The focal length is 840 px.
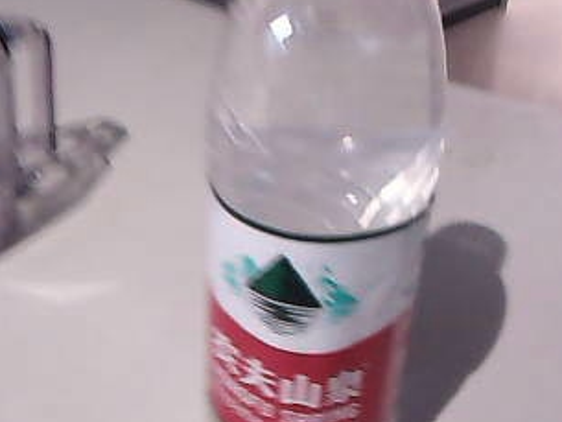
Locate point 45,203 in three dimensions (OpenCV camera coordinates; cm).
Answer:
(-12.5, -0.3, 43.8)

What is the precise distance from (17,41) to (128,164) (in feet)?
0.37

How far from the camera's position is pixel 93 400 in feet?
1.10

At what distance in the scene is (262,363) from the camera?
248 mm

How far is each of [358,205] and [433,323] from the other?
0.588 ft

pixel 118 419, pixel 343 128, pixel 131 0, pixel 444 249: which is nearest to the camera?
pixel 343 128

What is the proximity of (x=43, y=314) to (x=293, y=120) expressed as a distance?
212mm

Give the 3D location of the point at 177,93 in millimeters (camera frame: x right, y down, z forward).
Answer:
(-67, -76, 537)

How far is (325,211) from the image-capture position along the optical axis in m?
0.21

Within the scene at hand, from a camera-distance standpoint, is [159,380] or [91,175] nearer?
[159,380]

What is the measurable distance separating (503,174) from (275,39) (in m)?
0.30

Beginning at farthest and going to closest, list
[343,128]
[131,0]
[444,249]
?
[131,0] > [444,249] > [343,128]

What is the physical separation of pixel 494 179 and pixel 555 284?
83mm

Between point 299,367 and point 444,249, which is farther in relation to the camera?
point 444,249

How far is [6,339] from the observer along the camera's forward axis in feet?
1.18

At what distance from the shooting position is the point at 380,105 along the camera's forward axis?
20.4cm

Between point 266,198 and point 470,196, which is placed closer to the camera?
point 266,198

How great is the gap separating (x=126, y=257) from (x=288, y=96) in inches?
8.80

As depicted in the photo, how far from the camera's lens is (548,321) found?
0.39m

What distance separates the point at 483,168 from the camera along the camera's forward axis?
477 millimetres

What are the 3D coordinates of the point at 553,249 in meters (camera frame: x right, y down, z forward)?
(0.129, 0.018, 0.423)

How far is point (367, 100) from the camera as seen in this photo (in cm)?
20.3

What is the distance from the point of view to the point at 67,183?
0.45 metres
